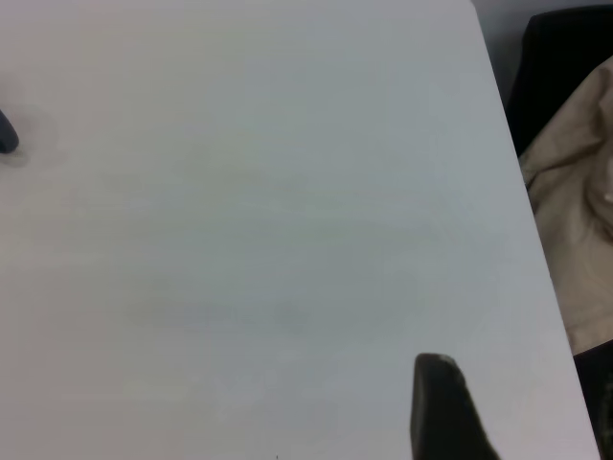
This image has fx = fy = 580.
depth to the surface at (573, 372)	19.7in
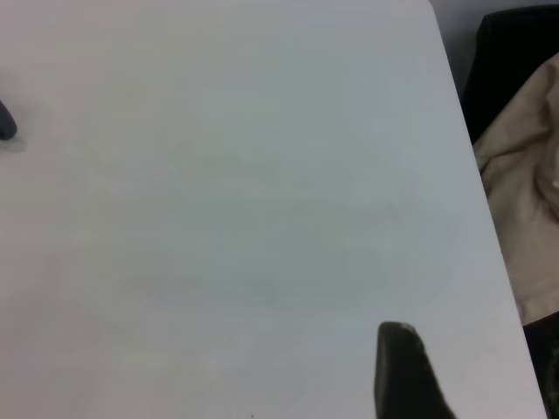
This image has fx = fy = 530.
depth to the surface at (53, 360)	18.0in
